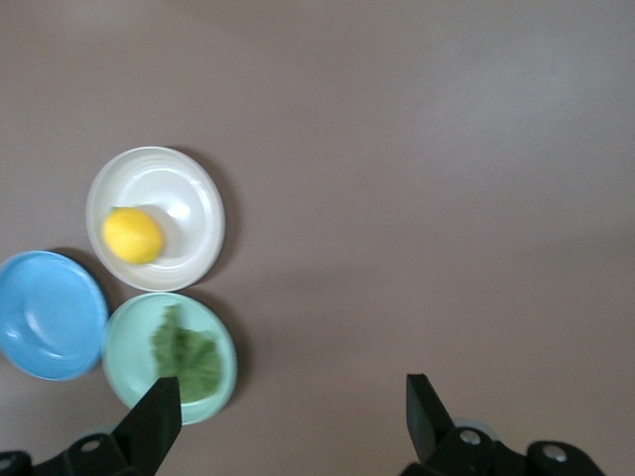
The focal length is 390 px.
Query: Is the lemon wider than 0.04 m across? Return JSON.
Result: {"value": true}
Query: To move the blue plate at pixel <54, 309> onto the spot where the lemon at pixel <131, 233> is, which way and how far in camera left/right, up/down and forward/back? Measure in metres. Positive means right and down and forward. Return JSON.
Result: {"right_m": 0.163, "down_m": -0.114, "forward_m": -0.091}
